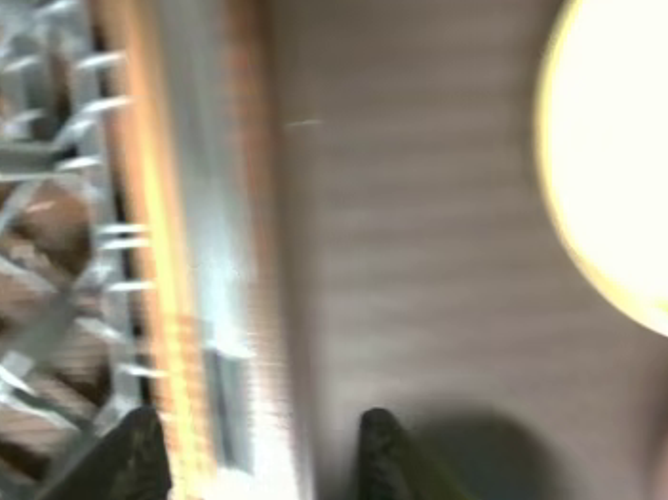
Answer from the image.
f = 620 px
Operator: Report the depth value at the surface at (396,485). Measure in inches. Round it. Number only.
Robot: 3
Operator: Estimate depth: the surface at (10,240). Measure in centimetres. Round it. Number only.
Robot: 21
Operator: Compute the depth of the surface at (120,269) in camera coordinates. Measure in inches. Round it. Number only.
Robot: 9
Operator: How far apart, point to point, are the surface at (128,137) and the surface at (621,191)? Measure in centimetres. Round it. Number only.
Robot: 20
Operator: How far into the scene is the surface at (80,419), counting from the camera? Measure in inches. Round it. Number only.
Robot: 9
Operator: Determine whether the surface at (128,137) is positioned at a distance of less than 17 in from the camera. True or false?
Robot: true
